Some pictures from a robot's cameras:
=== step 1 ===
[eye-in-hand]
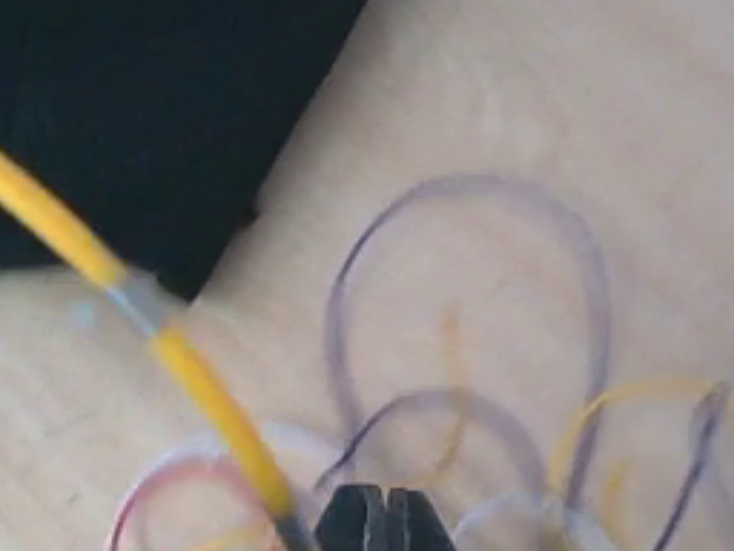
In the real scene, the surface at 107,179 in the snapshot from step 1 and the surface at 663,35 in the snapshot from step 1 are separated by 192 millimeters, point to point.
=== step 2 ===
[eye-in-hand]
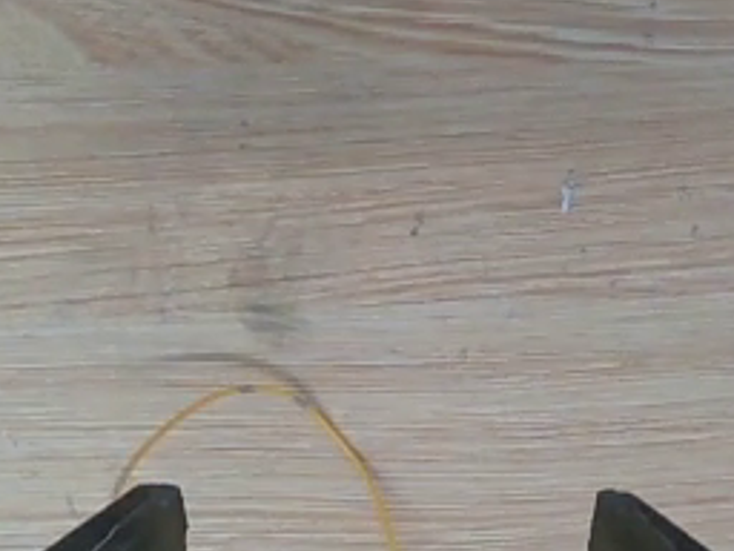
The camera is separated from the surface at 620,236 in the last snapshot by 262 millimeters.
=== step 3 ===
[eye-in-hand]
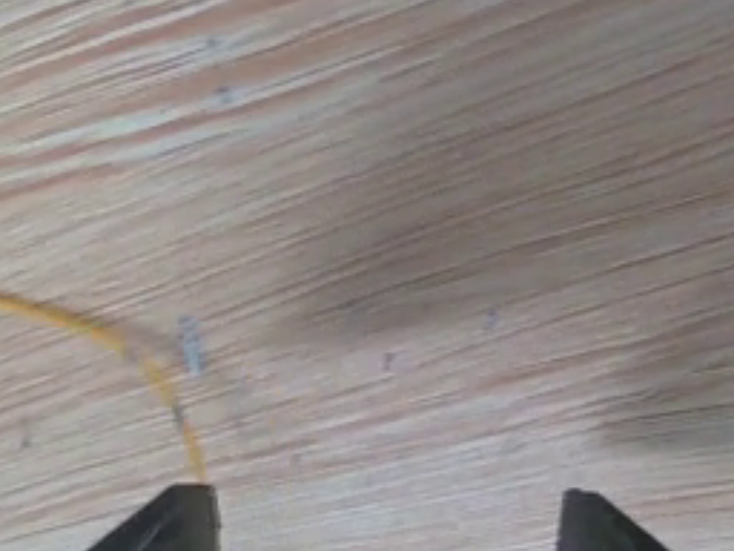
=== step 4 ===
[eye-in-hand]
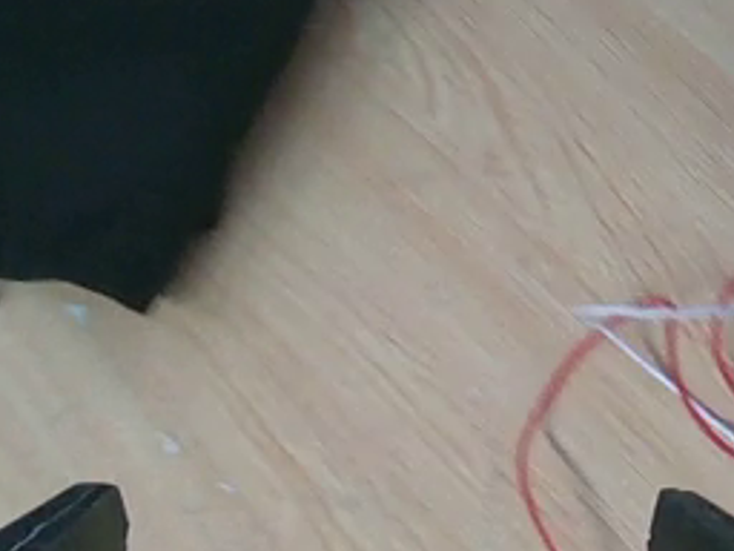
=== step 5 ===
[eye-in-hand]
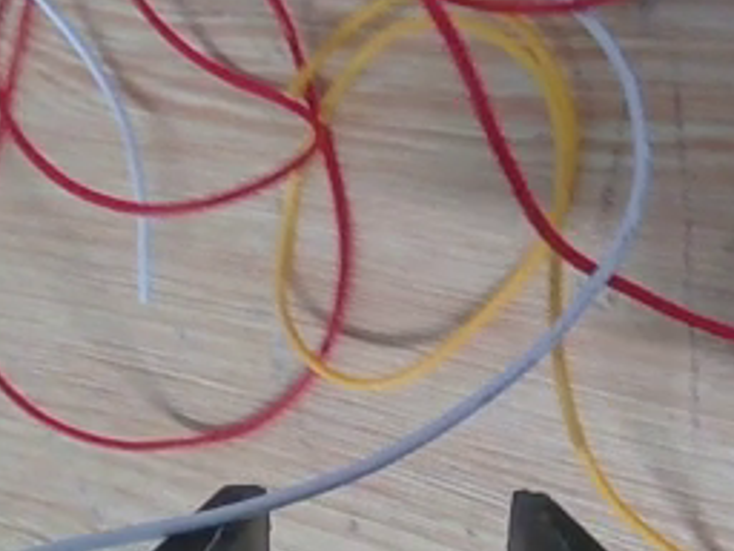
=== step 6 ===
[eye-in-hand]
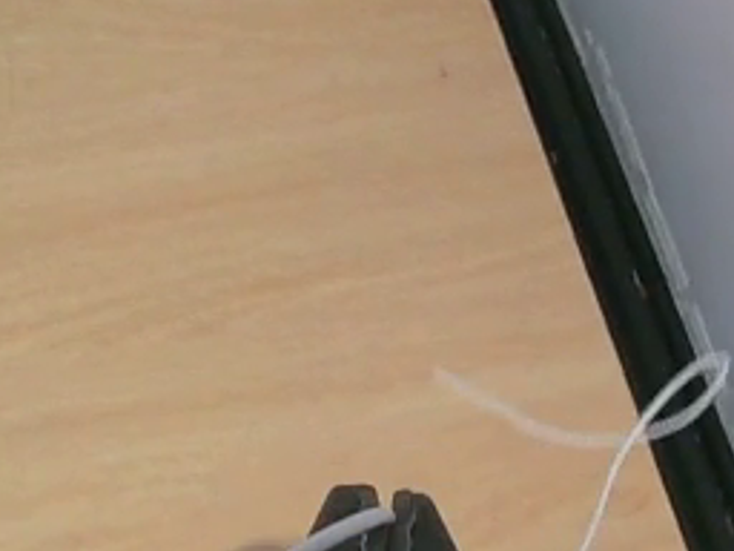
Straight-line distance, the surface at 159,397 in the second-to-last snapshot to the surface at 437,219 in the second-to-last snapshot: 75 millimeters.
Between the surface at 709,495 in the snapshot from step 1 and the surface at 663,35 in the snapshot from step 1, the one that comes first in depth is the surface at 709,495 in the snapshot from step 1.
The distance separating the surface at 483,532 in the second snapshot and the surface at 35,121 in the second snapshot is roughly 137 millimeters.
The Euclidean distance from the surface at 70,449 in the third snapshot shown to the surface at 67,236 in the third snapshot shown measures 37 millimeters.
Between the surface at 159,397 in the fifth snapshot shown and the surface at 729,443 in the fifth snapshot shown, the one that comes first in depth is the surface at 729,443 in the fifth snapshot shown.
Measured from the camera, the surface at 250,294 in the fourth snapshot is 392 millimeters away.
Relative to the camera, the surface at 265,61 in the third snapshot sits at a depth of 164 millimeters.
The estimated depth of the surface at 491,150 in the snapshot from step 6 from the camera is 569 millimeters.
